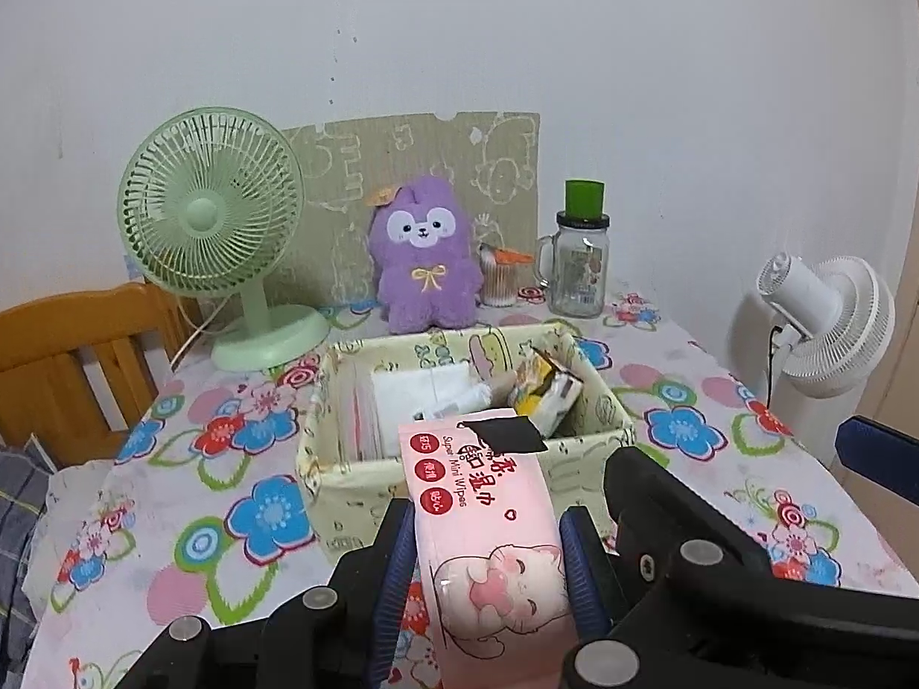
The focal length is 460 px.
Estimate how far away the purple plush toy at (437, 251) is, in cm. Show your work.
True span ≈ 13.1 cm
Opposite edges: (375, 263), (471, 246)
Apparent span = √((471 - 375)² + (263 - 246)²) = 97 px
Depth = focal length · true span / apparent span = 460 · 13.1 / 97 = 62.1 cm
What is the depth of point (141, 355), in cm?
64.2
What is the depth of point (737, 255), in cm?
78.1
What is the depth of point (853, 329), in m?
0.60
